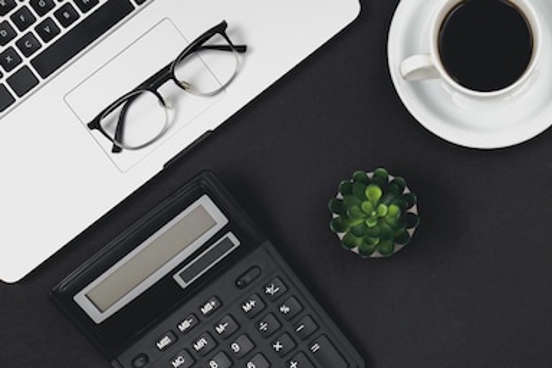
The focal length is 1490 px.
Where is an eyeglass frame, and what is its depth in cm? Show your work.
Pixel: (161, 81)
Opposite edges: (101, 134), (229, 38)
Apparent span = sqrt((229 - 101)^2 + (134 - 38)^2) = 160 px
Physical span ≈ 12.6 cm
Depth = focal length * physical span / apparent span = 1490 * 12.6 / 160 = 117.3 cm
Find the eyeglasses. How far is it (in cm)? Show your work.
Pixel: (186, 74)
Opposite edges: (107, 138), (243, 45)
Apparent span = sqrt((243 - 107)^2 + (138 - 45)^2) = 165 px
Physical span ≈ 13.1 cm
Depth = focal length * physical span / apparent span = 1490 * 13.1 / 165 = 118.3 cm
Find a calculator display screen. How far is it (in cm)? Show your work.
Pixel: (151, 259)
Opposite edges: (85, 311), (217, 207)
Apparent span = sqrt((217 - 85)^2 + (311 - 207)^2) = 168 px
Physical span ≈ 13.1 cm
Depth = focal length * physical span / apparent span = 1490 * 13.1 / 168 = 116.2 cm
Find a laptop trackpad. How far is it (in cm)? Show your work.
Pixel: (127, 81)
Opposite edges: (97, 145), (184, 38)
Apparent span = sqrt((184 - 97)^2 + (145 - 38)^2) = 138 px
Physical span ≈ 11.0 cm
Depth = focal length * physical span / apparent span = 1490 * 11.0 / 138 = 118.8 cm
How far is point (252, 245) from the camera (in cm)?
118.3
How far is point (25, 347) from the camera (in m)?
1.210
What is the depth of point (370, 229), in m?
1.131
